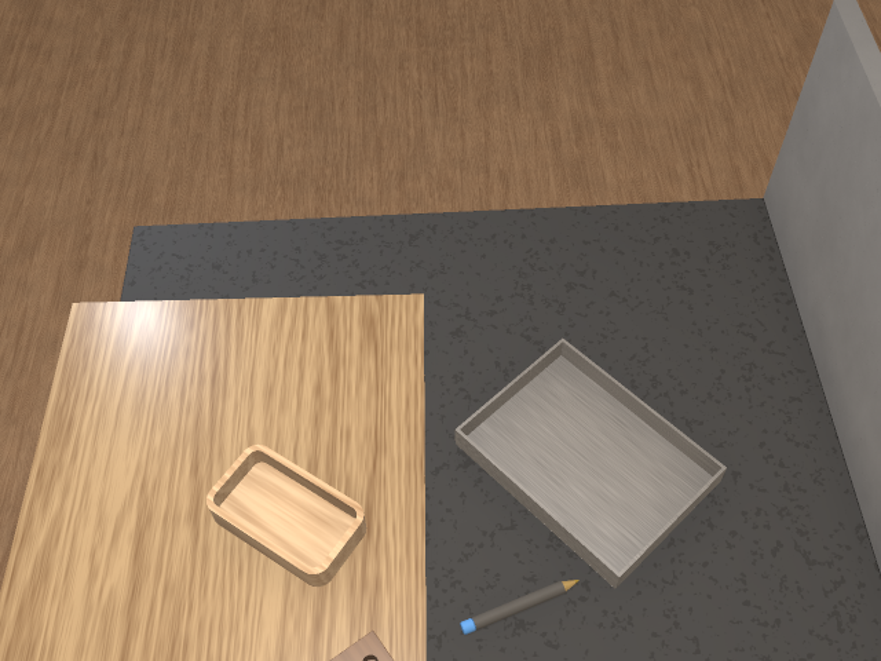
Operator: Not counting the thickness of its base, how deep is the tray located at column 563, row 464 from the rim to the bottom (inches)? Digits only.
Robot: 1
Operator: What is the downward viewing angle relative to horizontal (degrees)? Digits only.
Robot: 55
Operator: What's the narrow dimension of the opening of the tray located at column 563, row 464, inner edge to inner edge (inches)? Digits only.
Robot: 5
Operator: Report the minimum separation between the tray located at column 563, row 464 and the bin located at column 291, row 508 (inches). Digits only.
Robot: 4
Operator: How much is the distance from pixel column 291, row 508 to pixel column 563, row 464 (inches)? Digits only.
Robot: 10
